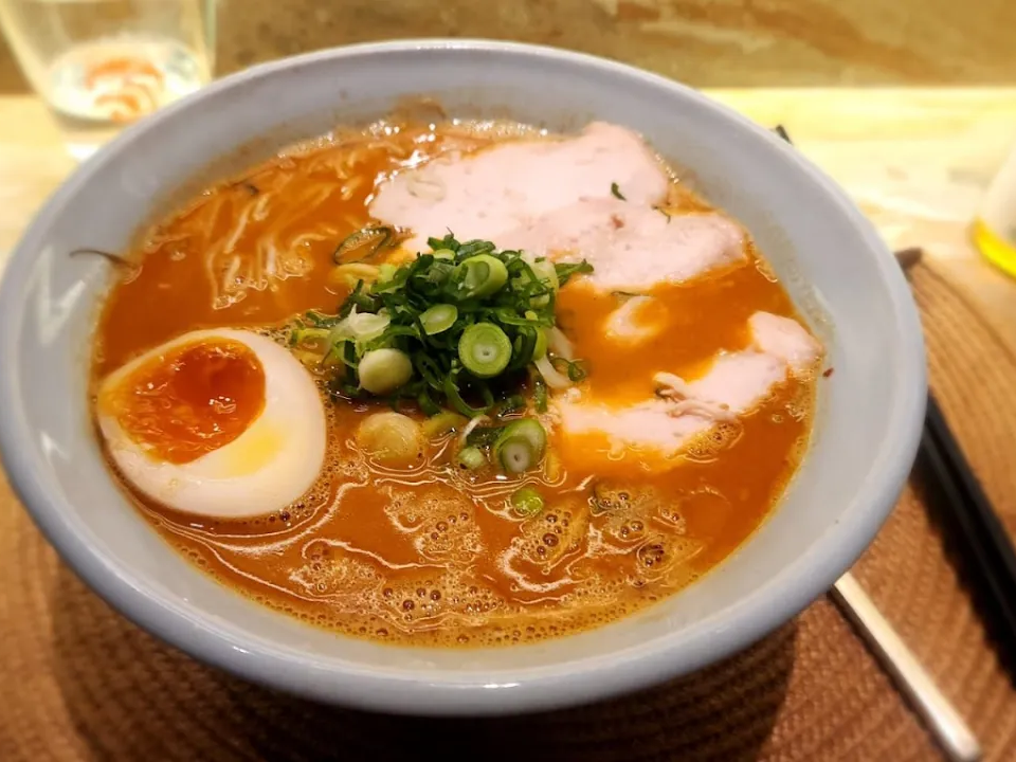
Confirm or deny: the soft-boiled egg half is wider than 3 cm. Write 1 for yes and 0 for no. Answer: 1
What is the true length of the herb garnish @ (446, 329), not its size in pixels? (in cm) Answer: 7.5 cm.
Could you estimate how far the soft-boiled egg half is from the camera? (in cm) Answer: 30.7 cm.
Can you tell me whether the black chopstick @ (986, 556) or the white meat slice @ (520, 184) is closer to the camera? Answer: The black chopstick.
Tell me how far into the scene the herb garnish @ (446, 329) sits, measured from the camera. (in cm) Answer: 30.8 cm.
